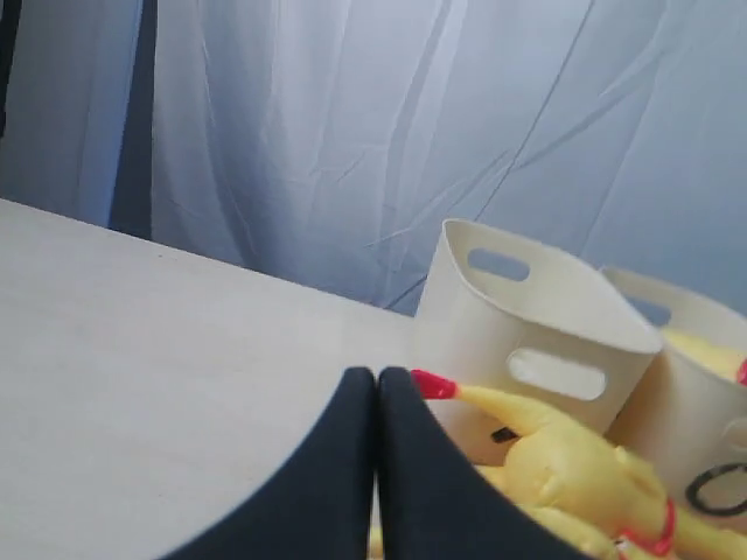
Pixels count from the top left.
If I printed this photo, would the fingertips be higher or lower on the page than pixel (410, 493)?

higher

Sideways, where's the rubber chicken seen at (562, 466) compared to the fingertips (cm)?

right by 13.0 cm

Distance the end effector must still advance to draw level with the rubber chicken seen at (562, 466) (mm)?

223 mm

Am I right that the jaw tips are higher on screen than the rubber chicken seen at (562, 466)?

yes

